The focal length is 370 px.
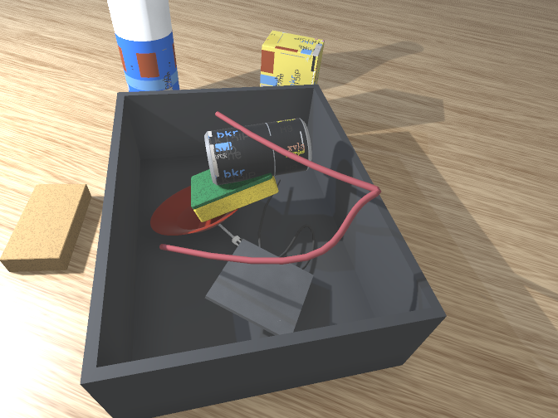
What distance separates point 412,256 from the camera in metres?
0.37

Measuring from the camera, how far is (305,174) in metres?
0.61

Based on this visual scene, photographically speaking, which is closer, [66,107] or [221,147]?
[221,147]

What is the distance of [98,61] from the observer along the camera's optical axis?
816 mm

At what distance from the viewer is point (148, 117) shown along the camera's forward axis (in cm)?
55.3

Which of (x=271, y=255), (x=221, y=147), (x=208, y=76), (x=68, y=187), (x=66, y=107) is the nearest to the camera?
(x=221, y=147)

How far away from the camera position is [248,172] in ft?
1.43

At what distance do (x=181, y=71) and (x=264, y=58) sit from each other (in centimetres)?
30.5

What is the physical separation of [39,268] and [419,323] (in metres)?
0.44

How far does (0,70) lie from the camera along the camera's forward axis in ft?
2.49

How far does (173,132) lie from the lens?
1.906 ft

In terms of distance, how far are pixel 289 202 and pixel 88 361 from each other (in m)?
0.35

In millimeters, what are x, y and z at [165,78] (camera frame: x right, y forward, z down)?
(-190, 618, -219)

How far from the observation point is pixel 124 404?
316 mm

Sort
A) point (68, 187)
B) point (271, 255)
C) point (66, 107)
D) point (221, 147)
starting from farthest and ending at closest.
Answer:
point (66, 107), point (68, 187), point (271, 255), point (221, 147)

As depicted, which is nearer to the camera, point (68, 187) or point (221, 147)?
point (221, 147)

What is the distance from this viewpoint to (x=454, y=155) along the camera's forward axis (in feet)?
2.26

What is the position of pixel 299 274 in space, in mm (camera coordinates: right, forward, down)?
(25, 452, 81)

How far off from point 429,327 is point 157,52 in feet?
1.78

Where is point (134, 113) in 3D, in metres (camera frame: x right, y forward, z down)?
(-0.213, 0.543, -0.141)

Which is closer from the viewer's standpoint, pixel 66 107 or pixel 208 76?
pixel 66 107

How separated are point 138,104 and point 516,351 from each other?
23.18 inches

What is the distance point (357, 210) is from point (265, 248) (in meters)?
0.21
